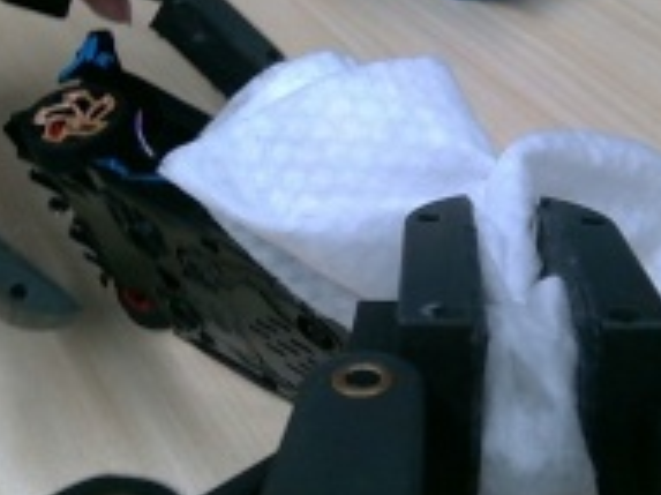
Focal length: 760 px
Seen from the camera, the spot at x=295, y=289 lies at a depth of 12.0 cm.
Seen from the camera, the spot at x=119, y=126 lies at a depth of 15.8 cm.
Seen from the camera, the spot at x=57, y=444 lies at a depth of 19.0 cm.
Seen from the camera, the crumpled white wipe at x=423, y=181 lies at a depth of 11.2 cm.
